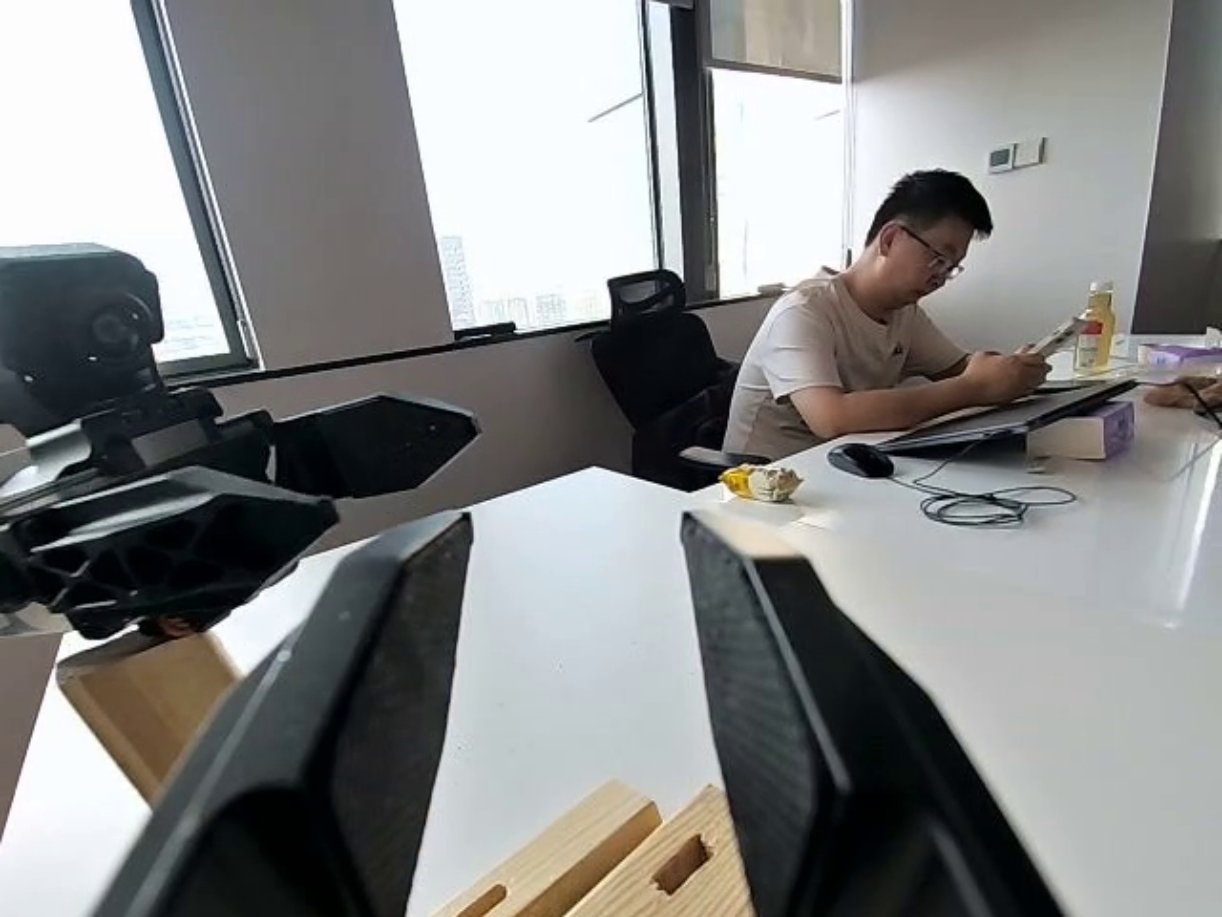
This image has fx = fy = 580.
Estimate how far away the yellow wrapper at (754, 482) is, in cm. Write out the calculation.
Physical size: about 9.1 cm
Edges: (720, 479), (796, 487)
Size in the image = sqrt((796 - 720)^2 + (487 - 479)^2) = 76 px
Depth = focal length * physical size / size in the image = 580 * 9.1 / 76 = 69.4 cm
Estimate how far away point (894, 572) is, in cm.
51.4
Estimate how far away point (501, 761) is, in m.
0.378
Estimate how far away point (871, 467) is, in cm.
71.7
